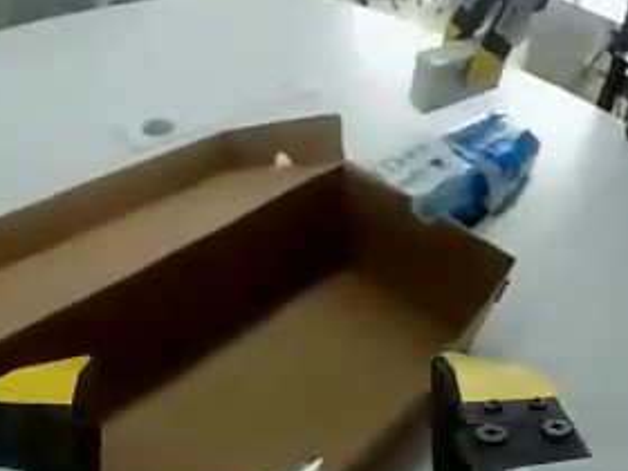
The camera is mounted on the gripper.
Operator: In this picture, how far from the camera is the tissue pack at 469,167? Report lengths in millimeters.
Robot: I'd say 431 millimeters.
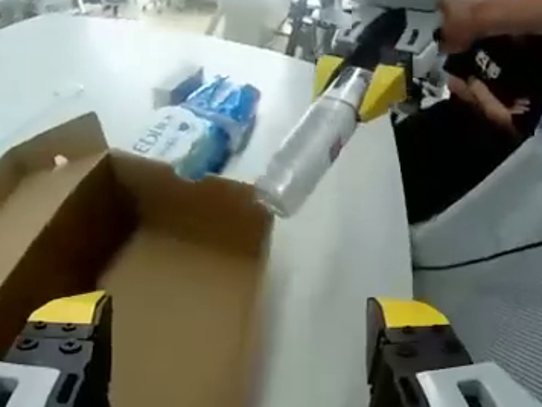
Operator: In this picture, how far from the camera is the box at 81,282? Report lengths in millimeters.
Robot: I'd say 239 millimeters.
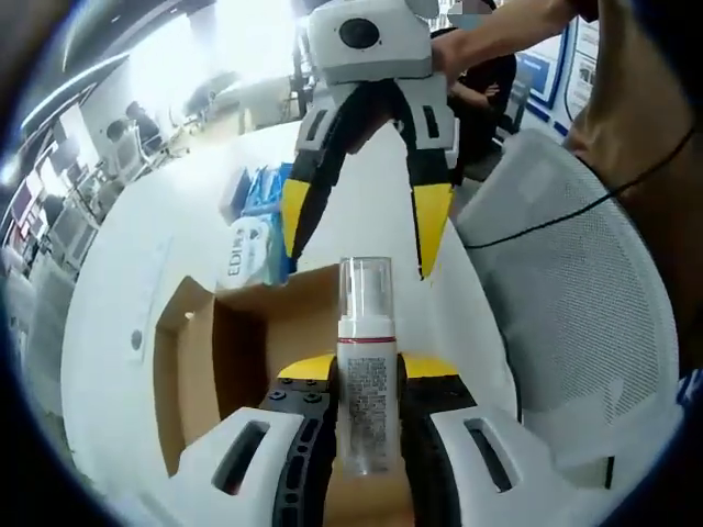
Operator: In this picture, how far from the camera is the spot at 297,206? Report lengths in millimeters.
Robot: I'd say 133 millimeters.
